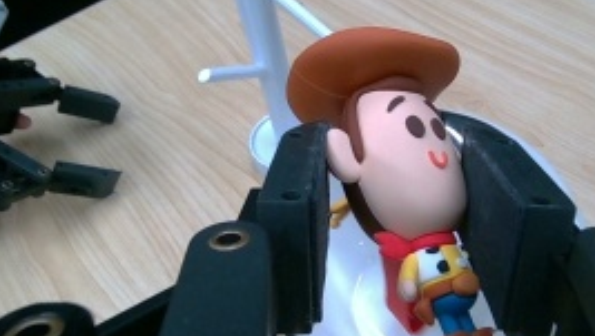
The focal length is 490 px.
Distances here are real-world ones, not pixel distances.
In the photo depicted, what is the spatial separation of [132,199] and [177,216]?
39 millimetres

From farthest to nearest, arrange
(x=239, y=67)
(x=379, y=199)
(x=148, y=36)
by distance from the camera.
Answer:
1. (x=148, y=36)
2. (x=239, y=67)
3. (x=379, y=199)

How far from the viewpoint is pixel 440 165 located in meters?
0.10

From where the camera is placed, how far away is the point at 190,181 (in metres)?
0.35

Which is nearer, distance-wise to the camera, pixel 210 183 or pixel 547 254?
pixel 547 254

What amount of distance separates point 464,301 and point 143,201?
0.968 feet

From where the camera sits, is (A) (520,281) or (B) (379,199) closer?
(A) (520,281)

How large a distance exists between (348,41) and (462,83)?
0.878 feet

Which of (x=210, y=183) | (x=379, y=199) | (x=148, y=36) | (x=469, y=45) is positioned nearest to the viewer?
(x=379, y=199)

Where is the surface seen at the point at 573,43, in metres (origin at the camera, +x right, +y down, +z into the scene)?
(0.221, -0.100, 0.360)

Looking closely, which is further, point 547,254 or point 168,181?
point 168,181

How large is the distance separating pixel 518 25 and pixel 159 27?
32.8 cm

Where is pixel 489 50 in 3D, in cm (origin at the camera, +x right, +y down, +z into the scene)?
(15.5, -9.6, 37.4)

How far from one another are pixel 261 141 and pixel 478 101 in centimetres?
16.0

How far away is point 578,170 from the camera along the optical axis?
29.4 centimetres

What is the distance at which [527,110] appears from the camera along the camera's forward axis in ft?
1.08

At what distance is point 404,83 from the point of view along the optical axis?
0.13m

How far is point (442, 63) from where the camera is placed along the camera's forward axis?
123mm

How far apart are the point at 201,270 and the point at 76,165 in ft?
0.97

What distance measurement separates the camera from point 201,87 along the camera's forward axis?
16.16 inches

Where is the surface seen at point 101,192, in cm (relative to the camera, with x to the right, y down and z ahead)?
(-13.1, 1.6, 34.5)

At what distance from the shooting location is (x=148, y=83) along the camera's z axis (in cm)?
42.7

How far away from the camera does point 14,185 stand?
30.5 cm
